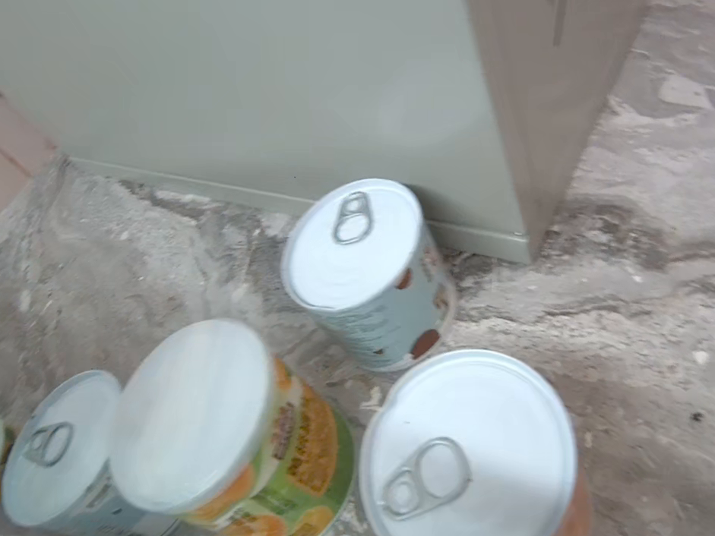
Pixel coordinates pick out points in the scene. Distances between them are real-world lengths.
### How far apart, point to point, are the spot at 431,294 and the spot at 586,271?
82 mm

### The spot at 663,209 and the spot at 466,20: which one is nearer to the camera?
the spot at 466,20

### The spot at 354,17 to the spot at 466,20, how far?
48 mm

